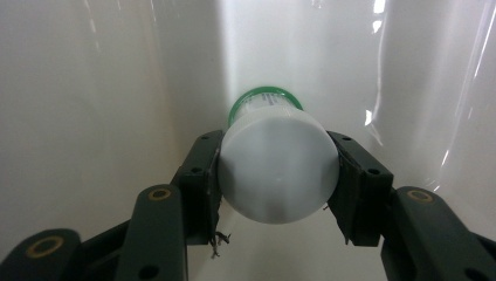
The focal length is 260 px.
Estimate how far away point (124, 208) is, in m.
0.167
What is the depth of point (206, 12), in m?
0.119
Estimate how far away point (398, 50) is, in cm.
12.3
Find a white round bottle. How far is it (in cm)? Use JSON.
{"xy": [275, 172], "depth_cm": 8.2}
